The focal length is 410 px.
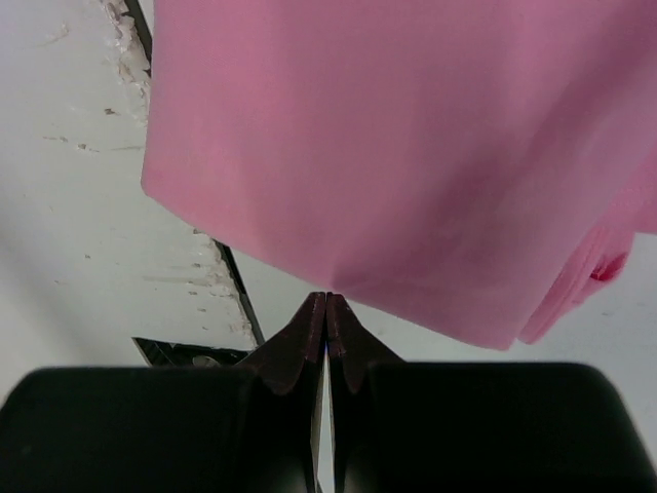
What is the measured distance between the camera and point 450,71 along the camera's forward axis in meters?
0.12

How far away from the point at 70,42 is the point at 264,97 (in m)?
0.14

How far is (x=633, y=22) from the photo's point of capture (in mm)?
105

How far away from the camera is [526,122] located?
0.12 metres

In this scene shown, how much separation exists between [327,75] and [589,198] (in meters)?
0.09

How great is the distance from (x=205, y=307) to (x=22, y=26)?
0.650ft

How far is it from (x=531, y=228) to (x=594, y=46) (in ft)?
0.18

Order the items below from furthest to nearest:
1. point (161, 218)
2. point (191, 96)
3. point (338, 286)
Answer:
point (161, 218)
point (338, 286)
point (191, 96)

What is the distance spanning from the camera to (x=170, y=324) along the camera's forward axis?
331 millimetres

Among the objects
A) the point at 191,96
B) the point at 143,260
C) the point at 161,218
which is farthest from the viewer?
the point at 143,260

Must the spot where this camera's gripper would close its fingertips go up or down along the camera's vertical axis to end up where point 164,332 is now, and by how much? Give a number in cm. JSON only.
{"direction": "down", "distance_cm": 5.3}

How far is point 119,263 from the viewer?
0.981 feet

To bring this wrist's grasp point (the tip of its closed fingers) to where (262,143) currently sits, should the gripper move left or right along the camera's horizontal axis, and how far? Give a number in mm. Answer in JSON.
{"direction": "left", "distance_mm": 22}

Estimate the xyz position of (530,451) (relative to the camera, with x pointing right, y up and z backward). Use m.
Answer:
(0.015, -0.015, -0.029)

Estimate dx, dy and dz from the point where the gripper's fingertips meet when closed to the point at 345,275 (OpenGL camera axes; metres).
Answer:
(0.008, 0.009, -0.010)

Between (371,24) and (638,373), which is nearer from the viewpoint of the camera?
(371,24)

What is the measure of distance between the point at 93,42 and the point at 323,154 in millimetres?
145

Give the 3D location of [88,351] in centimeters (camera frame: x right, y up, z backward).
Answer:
(-23.6, -10.7, -40.1)

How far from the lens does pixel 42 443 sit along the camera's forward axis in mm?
30

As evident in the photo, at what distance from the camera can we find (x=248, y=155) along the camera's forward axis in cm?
14.5

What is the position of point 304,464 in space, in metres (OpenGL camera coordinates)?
(-0.003, -0.036, -0.066)

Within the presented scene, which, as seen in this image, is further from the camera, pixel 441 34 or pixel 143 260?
pixel 143 260

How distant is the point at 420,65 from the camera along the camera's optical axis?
4.63 inches

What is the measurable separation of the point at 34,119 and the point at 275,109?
7.43 inches

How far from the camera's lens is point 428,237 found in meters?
0.14

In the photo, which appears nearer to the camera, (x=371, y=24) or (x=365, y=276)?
(x=371, y=24)

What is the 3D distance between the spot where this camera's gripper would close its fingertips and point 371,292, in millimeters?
21
